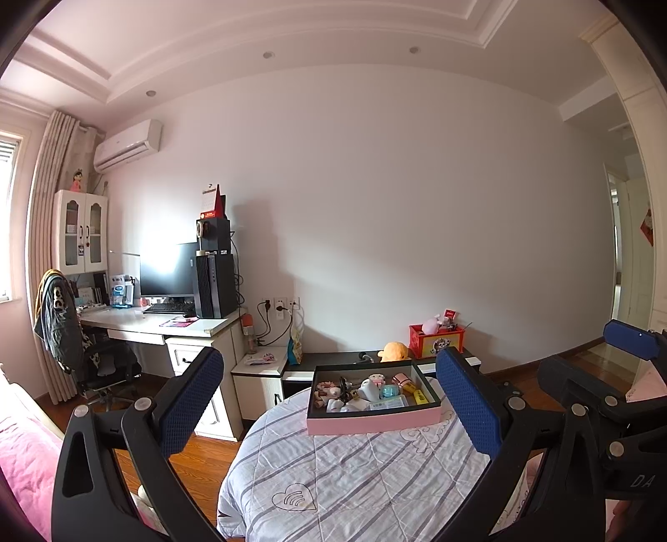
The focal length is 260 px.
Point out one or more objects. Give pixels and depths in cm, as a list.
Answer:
- striped quilt [354, 480]: 32.2 cm
- pink-sided tray [375, 421]: 45.3 cm

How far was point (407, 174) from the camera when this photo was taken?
161.9 centimetres

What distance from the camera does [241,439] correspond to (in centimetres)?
127.1

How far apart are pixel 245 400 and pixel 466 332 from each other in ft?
5.196

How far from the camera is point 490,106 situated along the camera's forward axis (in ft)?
5.041

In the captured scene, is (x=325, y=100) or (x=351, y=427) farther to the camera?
(x=325, y=100)

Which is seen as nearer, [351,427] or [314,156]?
[351,427]

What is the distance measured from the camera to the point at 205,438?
47.77 inches

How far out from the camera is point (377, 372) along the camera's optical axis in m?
0.685

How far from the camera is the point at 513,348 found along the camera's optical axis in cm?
165.8

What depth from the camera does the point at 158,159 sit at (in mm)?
1672

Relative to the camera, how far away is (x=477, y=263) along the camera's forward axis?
1.632 metres

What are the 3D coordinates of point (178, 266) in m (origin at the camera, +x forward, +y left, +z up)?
(1.567, 1.028, 0.056)

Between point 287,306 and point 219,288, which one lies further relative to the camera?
point 287,306

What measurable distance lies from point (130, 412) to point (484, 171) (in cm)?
215.9

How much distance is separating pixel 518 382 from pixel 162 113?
388.9cm

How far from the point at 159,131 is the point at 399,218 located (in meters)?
2.139

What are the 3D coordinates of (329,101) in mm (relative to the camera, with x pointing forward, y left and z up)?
(1602, -15, 1287)
